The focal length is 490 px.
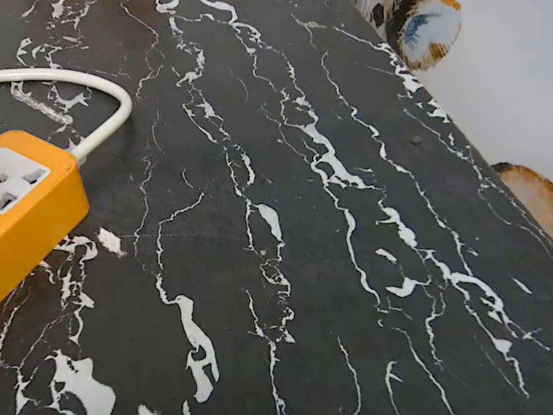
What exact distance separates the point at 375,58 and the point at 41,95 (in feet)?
0.822

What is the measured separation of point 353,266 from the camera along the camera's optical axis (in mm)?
259

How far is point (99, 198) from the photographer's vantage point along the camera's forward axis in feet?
0.889

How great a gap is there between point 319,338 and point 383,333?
31mm

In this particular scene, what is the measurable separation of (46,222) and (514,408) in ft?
0.756

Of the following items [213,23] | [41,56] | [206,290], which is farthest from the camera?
[213,23]

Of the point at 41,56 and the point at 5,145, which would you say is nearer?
the point at 5,145

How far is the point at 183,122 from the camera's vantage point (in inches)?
12.88

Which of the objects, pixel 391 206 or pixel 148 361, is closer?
pixel 148 361

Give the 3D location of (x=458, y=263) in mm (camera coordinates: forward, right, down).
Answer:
(269, 97, 30)

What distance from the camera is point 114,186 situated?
0.280m

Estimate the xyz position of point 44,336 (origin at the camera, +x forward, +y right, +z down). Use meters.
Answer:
(0.210, -0.106, 0.055)

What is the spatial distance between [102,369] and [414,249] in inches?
6.77

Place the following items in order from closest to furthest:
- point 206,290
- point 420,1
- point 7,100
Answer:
point 206,290
point 7,100
point 420,1

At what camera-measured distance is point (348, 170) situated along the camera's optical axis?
31.2cm

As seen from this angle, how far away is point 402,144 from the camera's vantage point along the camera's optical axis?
1.097 ft

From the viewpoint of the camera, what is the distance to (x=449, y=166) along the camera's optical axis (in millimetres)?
325

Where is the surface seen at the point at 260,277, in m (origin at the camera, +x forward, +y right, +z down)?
(0.248, -0.009, 0.034)

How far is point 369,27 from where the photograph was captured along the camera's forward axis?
17.44 inches

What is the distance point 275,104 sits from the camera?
35.2 centimetres

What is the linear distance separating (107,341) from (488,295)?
0.627ft

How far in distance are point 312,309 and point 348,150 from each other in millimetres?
122

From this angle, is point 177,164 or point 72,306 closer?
point 72,306
